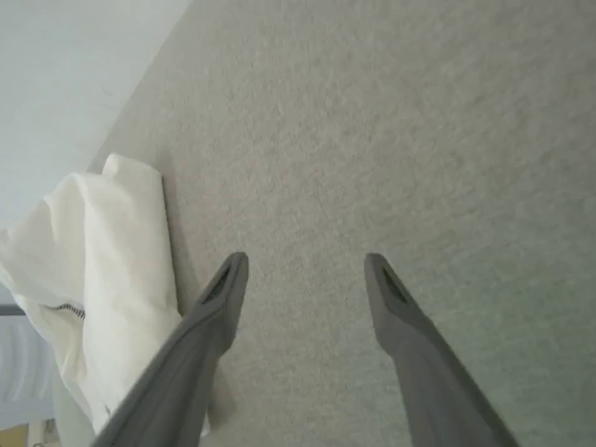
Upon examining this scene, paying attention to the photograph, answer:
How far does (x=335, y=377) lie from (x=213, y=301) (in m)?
0.089

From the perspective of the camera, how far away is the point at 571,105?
92 mm

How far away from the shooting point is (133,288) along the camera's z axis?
0.215m

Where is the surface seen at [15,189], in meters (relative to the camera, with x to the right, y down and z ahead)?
(-0.717, -0.086, 0.773)

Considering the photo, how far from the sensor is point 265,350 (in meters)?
0.174

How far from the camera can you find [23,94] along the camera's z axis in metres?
0.553

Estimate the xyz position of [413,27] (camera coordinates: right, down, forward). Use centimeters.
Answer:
(5.0, -8.5, 12.9)

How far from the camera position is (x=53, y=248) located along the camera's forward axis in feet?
0.829

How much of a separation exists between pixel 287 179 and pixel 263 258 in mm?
47

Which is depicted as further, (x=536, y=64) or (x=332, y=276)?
(x=332, y=276)

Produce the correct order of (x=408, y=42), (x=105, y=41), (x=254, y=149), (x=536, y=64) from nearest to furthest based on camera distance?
1. (x=536, y=64)
2. (x=408, y=42)
3. (x=254, y=149)
4. (x=105, y=41)

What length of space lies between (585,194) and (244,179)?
0.162 m

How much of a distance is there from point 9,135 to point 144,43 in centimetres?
37.1

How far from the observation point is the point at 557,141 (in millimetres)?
95

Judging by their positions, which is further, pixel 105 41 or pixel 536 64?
pixel 105 41

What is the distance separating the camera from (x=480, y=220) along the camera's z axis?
0.357 feet

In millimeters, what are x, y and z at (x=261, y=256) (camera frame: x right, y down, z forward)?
(-21, 19, 179)

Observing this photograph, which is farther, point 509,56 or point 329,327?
point 329,327

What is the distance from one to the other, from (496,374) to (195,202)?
0.204 metres

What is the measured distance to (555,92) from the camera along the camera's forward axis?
0.095 m

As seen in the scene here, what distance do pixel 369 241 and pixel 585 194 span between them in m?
0.076

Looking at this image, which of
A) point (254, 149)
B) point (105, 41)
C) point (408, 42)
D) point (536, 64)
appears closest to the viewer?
point (536, 64)

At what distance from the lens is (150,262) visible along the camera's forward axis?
22.6 cm
